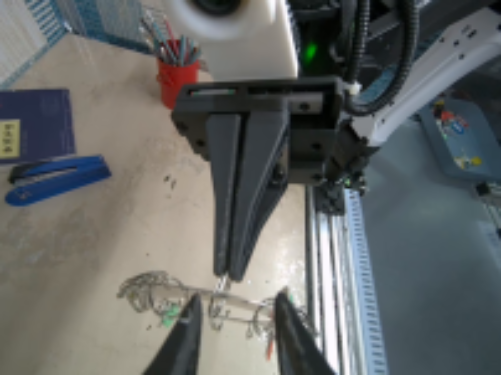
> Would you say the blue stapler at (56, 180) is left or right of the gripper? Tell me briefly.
Confirmed: left.
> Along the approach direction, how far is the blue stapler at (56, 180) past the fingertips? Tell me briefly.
Around 275 mm to go.
